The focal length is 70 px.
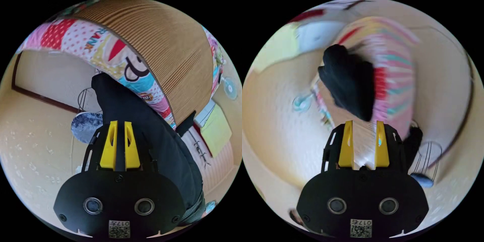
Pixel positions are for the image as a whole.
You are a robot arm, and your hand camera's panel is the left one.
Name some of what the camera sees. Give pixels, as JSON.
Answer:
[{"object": "black pants", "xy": [151, 136]}, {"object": "bamboo mat", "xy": [176, 50]}]

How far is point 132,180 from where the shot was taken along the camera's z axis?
0.144 ft

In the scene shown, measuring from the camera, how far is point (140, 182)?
0.140 feet

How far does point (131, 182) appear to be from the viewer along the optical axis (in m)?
0.04

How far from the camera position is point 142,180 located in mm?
43
